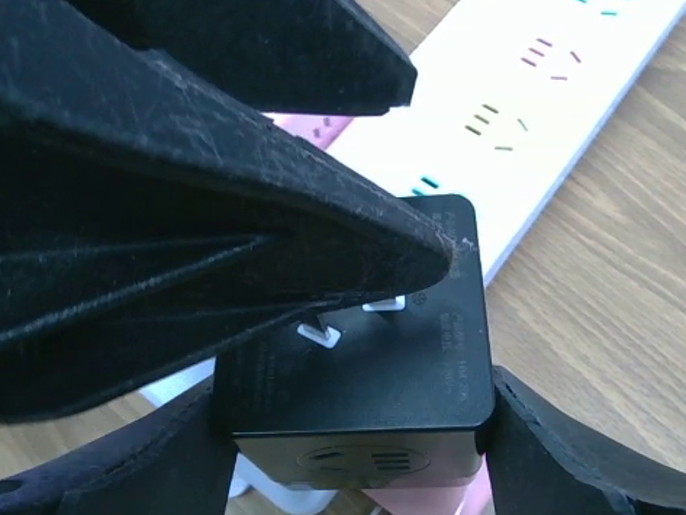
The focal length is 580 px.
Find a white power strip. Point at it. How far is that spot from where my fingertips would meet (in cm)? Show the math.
Where the fingertips would meet: pixel (361, 381), depth ~ 14.9 cm
White power strip: pixel (534, 57), depth ~ 23.3 cm
Ahead = object depth - fingertip depth = 23.3 - 14.9 = 8.4 cm
Right of the fingertips ~ 6.8 cm
Down from the fingertips ~ -12.1 cm
Total distance = sqrt(ahead**2 + right**2 + down**2) = sqrt(8.4**2 + 6.8**2 + (-12.1)**2) = 16.2 cm
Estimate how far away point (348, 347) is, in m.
0.12
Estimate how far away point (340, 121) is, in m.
0.22
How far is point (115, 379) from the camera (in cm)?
9.4
